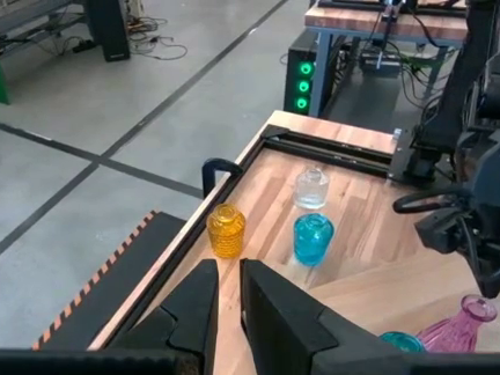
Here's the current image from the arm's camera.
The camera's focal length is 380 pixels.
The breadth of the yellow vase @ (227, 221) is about 6.4 centimetres.
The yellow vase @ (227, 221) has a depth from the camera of 67.9 centimetres.
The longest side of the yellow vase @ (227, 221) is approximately 10.5 centimetres.
